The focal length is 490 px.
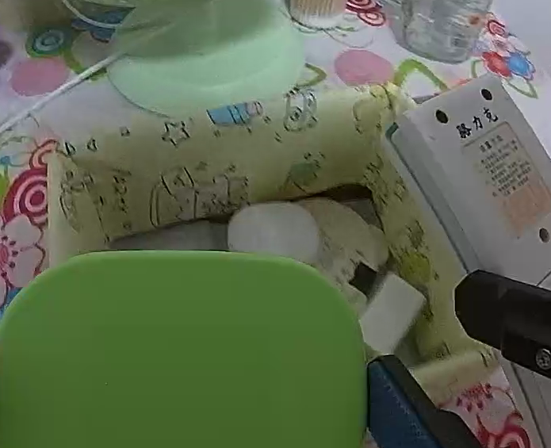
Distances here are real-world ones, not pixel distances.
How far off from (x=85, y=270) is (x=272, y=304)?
0.147 ft

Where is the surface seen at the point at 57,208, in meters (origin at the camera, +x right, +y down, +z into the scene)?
(-0.098, -0.007, 0.205)

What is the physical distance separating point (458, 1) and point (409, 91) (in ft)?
0.311

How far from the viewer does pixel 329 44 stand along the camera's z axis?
43.3 cm

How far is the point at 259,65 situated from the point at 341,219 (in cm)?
15.4

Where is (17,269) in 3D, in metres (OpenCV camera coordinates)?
(-0.168, 0.031, 0.287)

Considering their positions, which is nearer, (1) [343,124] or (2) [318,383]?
(2) [318,383]

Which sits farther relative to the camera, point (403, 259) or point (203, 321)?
point (403, 259)

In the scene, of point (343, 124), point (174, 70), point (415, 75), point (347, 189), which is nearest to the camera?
point (343, 124)

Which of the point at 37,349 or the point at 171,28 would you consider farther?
the point at 171,28

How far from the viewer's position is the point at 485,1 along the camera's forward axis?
37.4 centimetres

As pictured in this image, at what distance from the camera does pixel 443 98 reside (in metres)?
0.131

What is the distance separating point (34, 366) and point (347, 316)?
0.247ft

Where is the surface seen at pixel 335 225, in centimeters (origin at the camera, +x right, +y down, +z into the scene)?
(3.8, 0.1, 30.7)

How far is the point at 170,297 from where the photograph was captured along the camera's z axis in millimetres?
109

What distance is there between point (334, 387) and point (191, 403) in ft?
0.110

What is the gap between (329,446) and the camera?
0.105 metres

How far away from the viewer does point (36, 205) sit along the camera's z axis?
0.315 meters

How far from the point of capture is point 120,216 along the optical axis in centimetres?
27.3

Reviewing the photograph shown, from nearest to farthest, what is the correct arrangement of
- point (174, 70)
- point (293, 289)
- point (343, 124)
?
point (293, 289)
point (343, 124)
point (174, 70)

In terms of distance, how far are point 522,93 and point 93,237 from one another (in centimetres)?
41.9

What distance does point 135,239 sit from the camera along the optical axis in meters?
0.291

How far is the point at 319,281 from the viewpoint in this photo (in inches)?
4.66
